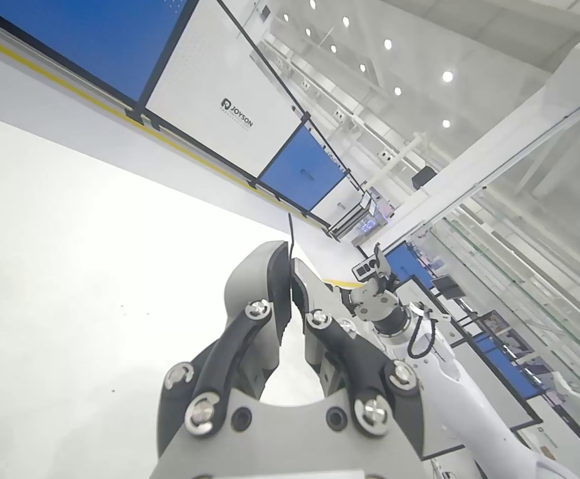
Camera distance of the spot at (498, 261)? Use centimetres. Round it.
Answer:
426cm.
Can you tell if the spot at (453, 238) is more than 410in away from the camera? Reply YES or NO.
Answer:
NO.
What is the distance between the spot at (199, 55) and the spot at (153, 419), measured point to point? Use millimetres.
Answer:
2251mm.
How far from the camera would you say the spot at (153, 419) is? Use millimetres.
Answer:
200mm.
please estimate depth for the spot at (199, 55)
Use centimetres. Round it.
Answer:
177cm.
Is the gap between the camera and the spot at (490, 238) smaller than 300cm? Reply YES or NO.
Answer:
NO.
